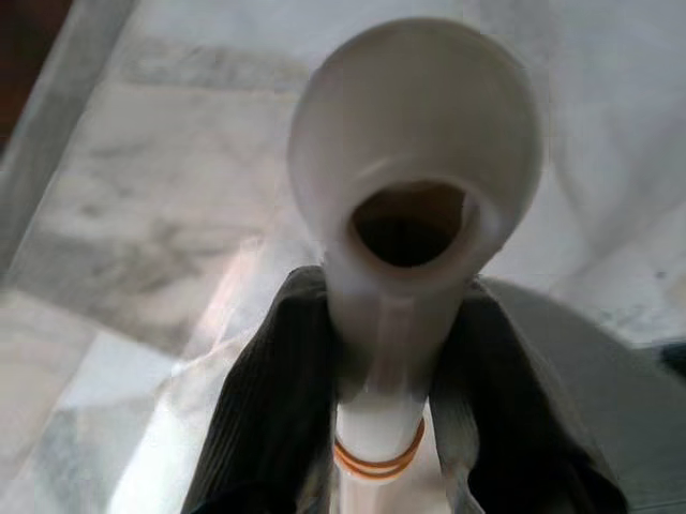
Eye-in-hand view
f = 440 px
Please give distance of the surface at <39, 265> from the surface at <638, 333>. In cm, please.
89.3

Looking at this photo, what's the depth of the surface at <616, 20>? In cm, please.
81.7

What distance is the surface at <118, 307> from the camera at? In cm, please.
62.9

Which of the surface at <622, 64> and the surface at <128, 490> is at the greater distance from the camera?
surface at <622, 64>

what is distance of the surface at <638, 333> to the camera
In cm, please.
67.6

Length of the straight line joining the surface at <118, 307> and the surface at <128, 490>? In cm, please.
27.5

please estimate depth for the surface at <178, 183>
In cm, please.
62.5

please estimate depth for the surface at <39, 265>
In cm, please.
61.4

